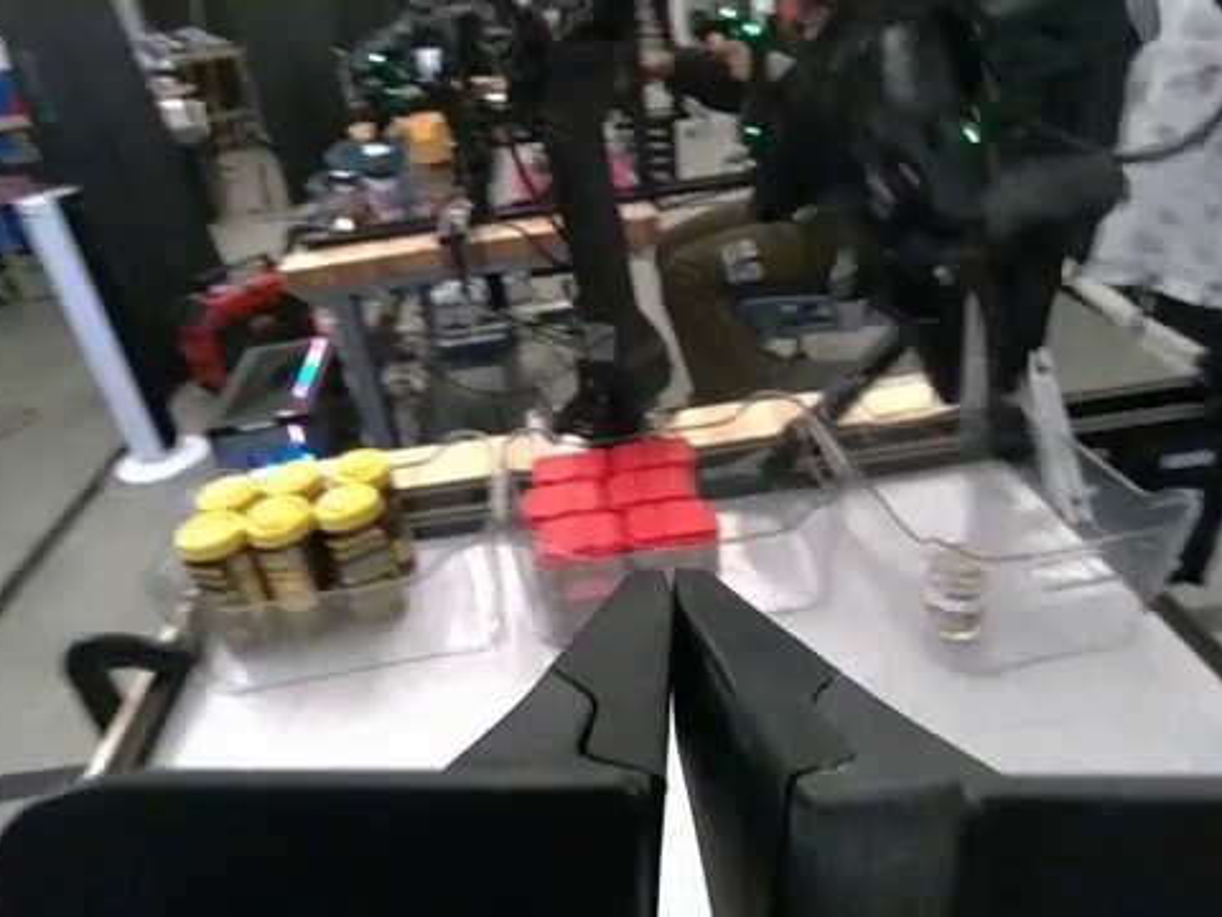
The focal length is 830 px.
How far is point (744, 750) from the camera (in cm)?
7.0
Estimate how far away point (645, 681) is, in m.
0.072
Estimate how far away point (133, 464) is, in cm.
283.3
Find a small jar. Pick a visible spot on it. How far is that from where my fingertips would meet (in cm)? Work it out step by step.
Where the fingertips would meet: pixel (674, 609), depth ≈ 11.0 cm
Small jar: pixel (352, 505), depth ≈ 61.9 cm
Forward = object depth − fingertip depth = 61.9 − 11.0 = 50.9 cm
Right of the fingertips ≈ -19.4 cm
Down from the fingertips ≈ 1.1 cm
Straight-line distance = √(forward² + right² + down²) = √(50.9² + (-19.4)² + 1.1²) = 54.5 cm
